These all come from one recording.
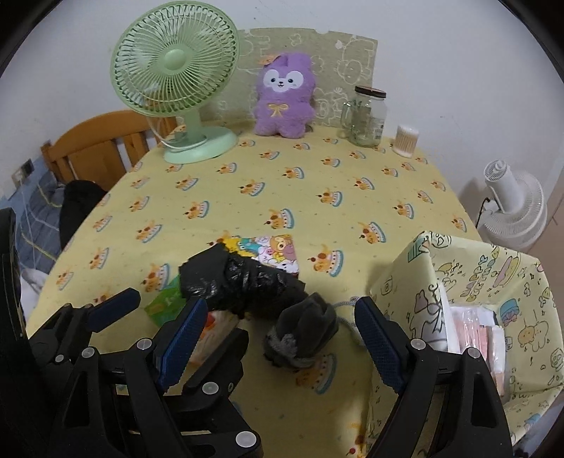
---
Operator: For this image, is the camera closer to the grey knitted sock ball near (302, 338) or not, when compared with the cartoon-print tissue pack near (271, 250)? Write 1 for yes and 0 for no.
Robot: 1
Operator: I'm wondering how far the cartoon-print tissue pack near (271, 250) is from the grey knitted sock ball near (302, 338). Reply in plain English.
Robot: The cartoon-print tissue pack near (271, 250) lies at a distance from the grey knitted sock ball near (302, 338) of about 9.6 cm.
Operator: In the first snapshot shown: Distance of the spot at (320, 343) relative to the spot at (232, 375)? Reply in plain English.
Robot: Straight-line distance, the spot at (232, 375) to the spot at (320, 343): 8.0 cm.
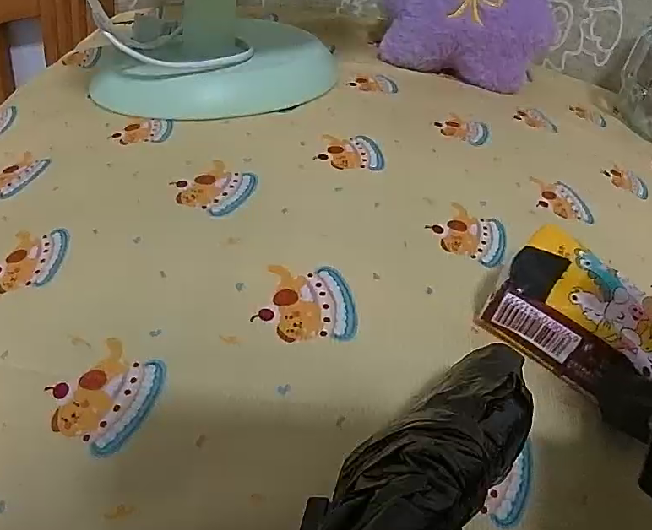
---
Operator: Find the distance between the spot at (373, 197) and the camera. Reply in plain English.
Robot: Measured from the camera, the spot at (373, 197) is 24.1 cm away.
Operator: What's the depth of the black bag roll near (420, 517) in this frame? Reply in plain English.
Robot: The camera is separated from the black bag roll near (420, 517) by 8.1 cm.
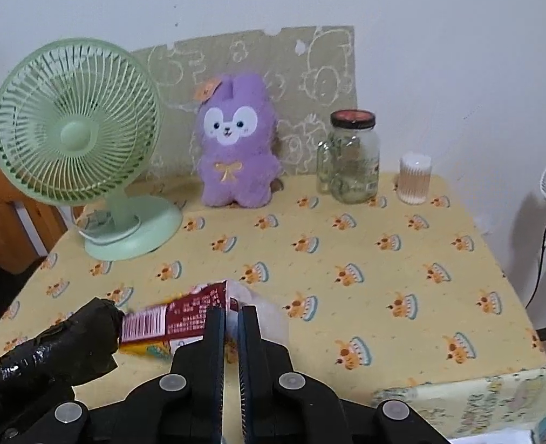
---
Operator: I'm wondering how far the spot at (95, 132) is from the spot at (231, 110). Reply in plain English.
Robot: The segment joining the spot at (231, 110) and the spot at (95, 132) has a length of 24.1 cm.
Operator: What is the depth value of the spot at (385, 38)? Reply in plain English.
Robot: The picture puts the spot at (385, 38) at a depth of 49.5 cm.
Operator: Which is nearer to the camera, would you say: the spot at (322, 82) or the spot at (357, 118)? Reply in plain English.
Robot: Of the spot at (322, 82) and the spot at (357, 118), the camera is closer to the spot at (357, 118).
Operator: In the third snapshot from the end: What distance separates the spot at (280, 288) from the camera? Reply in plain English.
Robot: From the lens, the spot at (280, 288) is about 16.9 cm away.
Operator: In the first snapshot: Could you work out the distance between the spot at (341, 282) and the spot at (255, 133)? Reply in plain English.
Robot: The actual distance between the spot at (341, 282) and the spot at (255, 133) is close to 41.5 cm.
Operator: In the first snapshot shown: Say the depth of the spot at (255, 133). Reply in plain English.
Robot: The z-distance from the camera to the spot at (255, 133) is 47.2 cm.
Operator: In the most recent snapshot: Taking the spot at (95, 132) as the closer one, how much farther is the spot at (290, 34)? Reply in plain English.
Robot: From the viewpoint, the spot at (290, 34) is farther than the spot at (95, 132) by approximately 17.5 cm.
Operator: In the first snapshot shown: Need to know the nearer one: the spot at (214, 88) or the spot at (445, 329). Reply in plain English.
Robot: Between the spot at (214, 88) and the spot at (445, 329), the one that comes first in depth is the spot at (445, 329).
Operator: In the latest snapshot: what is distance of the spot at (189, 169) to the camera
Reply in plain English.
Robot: From the lens, the spot at (189, 169) is about 64.6 cm away.
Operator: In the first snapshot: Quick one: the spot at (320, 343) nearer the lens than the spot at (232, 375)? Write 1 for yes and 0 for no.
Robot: 0
